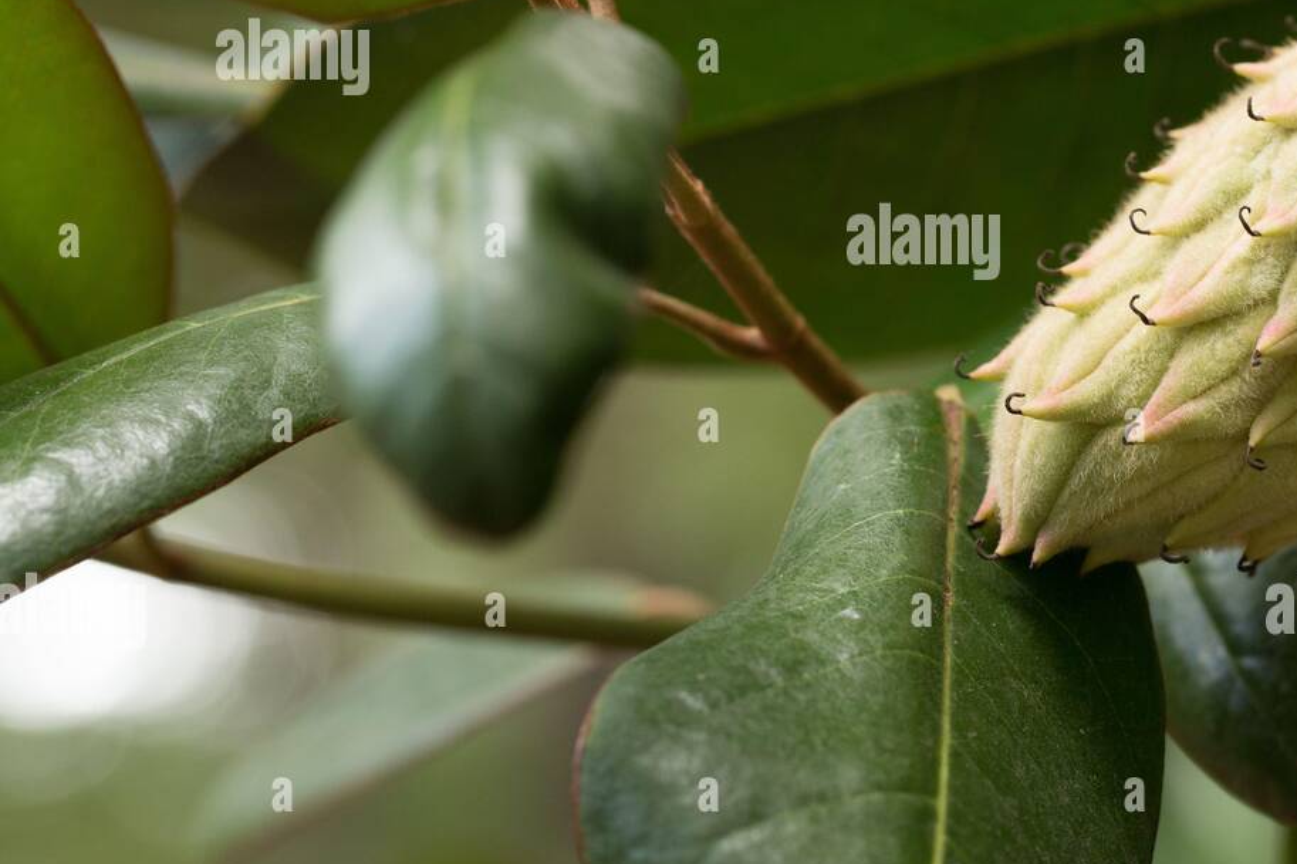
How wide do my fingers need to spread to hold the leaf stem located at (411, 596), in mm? Roughly 5 millimeters.
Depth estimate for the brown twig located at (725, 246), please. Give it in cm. 24.5 centimeters, roughly.
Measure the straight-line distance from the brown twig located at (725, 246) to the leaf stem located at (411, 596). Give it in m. Roughly 0.103 meters.
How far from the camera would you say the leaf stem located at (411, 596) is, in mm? Maybe 327 millimeters.
